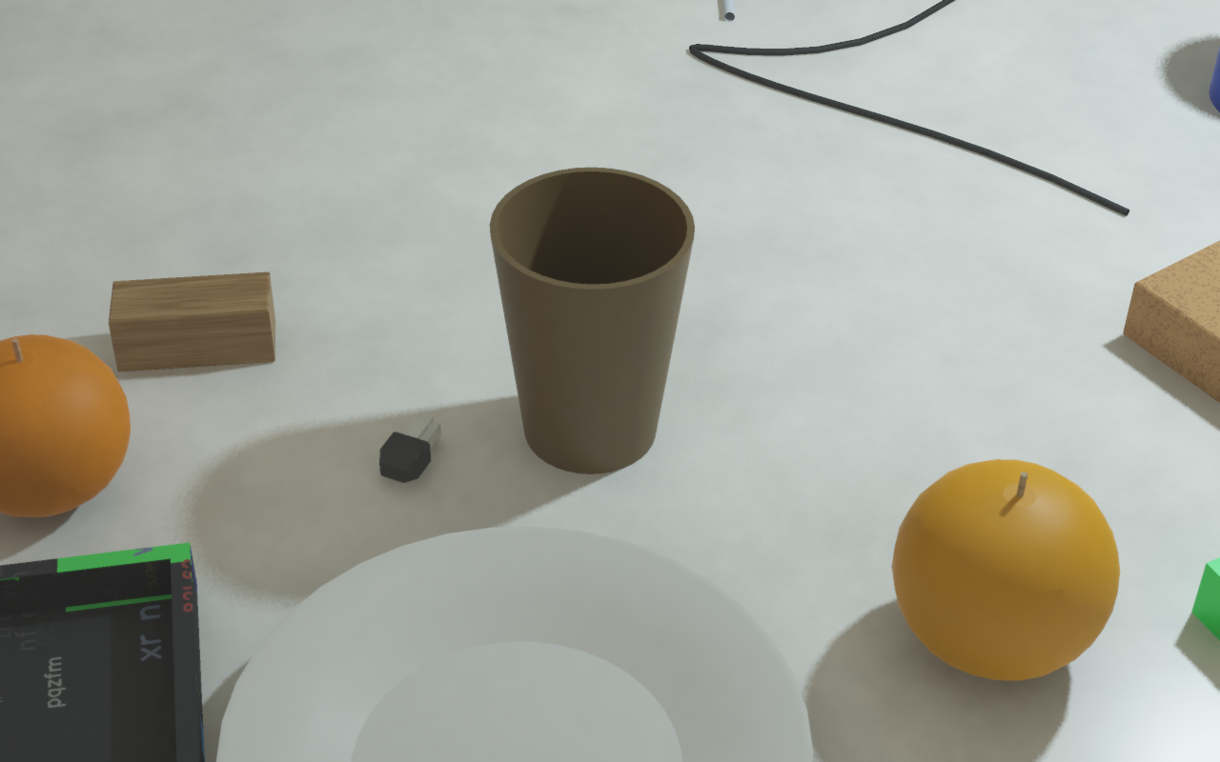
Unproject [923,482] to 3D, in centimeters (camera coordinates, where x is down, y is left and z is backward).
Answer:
(4.2, -13.0, -82.9)

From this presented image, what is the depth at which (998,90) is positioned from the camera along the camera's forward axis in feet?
3.470

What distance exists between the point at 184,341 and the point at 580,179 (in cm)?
19.3

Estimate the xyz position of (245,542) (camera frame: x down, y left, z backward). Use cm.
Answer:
(6.5, 14.6, -79.7)

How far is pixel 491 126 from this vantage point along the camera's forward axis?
3.364 ft

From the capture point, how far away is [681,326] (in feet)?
2.967

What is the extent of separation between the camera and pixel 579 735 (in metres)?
0.720

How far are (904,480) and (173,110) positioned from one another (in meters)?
0.442

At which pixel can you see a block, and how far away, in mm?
(193, 321), 860 mm

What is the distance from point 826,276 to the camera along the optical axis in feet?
3.063

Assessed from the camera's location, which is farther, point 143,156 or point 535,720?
point 143,156

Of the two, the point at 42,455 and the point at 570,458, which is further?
the point at 570,458

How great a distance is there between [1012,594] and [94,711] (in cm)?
33.3

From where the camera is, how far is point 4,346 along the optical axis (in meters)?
0.783

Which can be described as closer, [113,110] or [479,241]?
[479,241]

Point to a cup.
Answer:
[587,330]

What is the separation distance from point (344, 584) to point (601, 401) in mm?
127

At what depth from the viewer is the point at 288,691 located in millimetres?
719

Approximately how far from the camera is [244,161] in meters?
0.998
